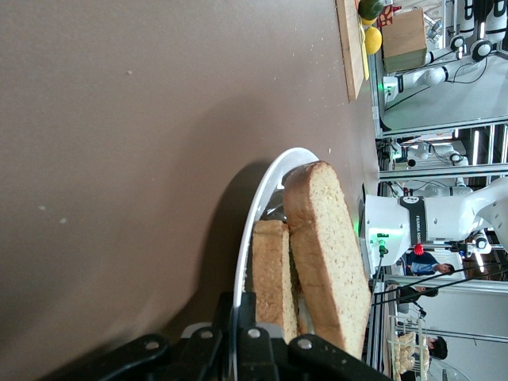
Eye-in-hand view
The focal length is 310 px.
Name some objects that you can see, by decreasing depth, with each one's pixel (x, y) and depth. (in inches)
cardboard box: [404, 40], 98.4 in
yellow lemon: [373, 36], 36.1 in
wooden cutting board: [354, 33], 28.3 in
bread slice: [332, 279], 7.4 in
bread slice: [274, 276], 6.4 in

